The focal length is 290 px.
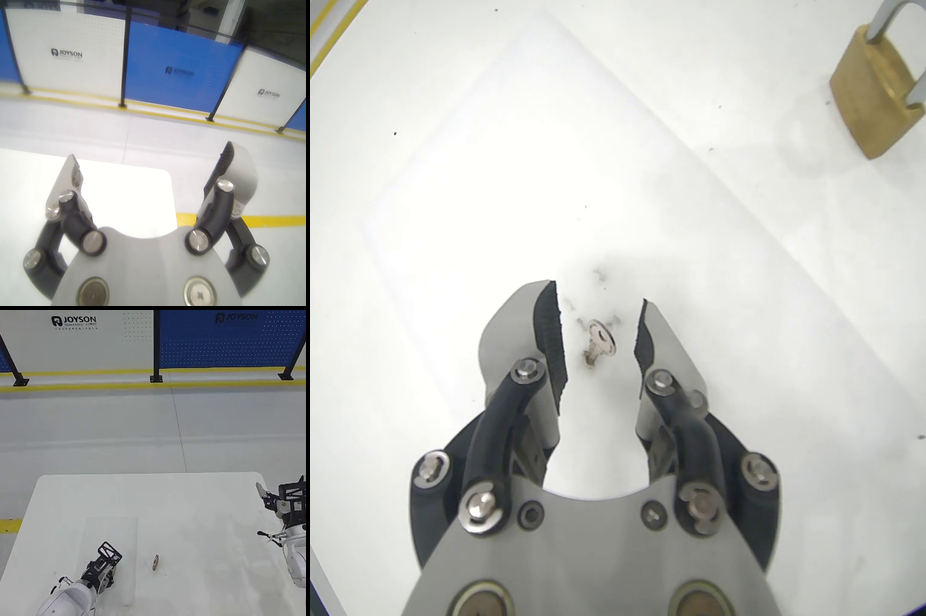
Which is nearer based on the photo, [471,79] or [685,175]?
[685,175]

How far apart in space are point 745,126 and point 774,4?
0.242ft

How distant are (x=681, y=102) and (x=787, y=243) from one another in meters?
0.09

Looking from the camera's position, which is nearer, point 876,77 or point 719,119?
point 876,77

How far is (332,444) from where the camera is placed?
21.2 centimetres

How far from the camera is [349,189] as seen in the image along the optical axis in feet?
0.72

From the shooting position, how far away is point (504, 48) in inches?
7.35

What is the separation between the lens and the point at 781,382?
137 mm

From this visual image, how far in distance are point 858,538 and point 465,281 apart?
0.824 ft

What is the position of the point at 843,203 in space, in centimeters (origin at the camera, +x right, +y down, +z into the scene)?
(10.5, -4.9, 13.5)

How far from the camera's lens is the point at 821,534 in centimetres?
13.0

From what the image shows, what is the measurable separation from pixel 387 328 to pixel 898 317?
30.4cm

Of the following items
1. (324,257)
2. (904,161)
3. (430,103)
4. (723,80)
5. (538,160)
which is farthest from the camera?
(324,257)

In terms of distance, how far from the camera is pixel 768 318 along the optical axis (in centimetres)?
14.0

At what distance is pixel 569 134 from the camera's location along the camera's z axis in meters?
0.17

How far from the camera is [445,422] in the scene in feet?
0.60

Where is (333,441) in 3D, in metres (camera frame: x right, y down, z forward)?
(-0.235, 0.111, 0.212)

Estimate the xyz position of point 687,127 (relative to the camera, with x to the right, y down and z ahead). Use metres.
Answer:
(0.037, -0.096, 0.154)

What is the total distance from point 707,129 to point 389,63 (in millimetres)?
270

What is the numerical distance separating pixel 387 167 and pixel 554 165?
147mm

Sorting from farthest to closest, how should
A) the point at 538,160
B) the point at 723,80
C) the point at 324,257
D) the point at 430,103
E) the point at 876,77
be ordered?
1. the point at 324,257
2. the point at 430,103
3. the point at 538,160
4. the point at 723,80
5. the point at 876,77

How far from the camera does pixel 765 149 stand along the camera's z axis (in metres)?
0.14

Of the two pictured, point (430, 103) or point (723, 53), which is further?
point (430, 103)
